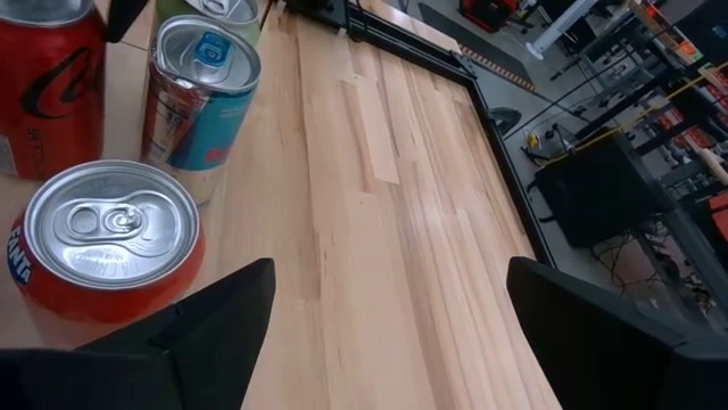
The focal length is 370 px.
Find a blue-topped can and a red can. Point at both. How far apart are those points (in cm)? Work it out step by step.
Blue-topped can: pixel (203, 62), depth ~ 18.4 cm
Red can: pixel (107, 240), depth ~ 13.1 cm
Offset in the image plane ~ 8.6 cm
Depth offset = 18.4 - 13.1 = 5.3 cm
Straight-line distance = sqrt(offset in the image plane**2 + depth offset**2) = sqrt(8.6**2 + 5.3**2) = 10.1 cm
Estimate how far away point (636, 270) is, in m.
2.629
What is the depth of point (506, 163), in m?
0.670
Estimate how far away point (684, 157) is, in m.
2.527
